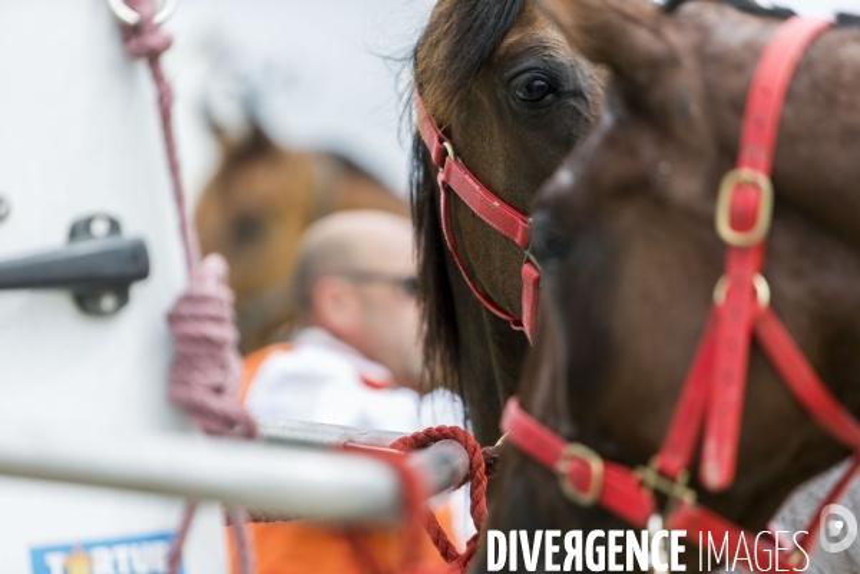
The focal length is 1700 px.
Distance of the red leather cheek strap at (486, 215) from the lens?
(A) 1.5 m
(B) 0.4 m
(C) 0.8 m
(D) 0.2 m
Answer:
A
Straight-line distance, the bald man at (347, 329) to the man's eyeglasses at (383, 277) in m? A rough figure will do.
Answer:
0.1 m
Which is further off, the brass buckle on halter at (763, 208) or the man's eyeglasses?
(A) the brass buckle on halter
(B) the man's eyeglasses
Answer:
B
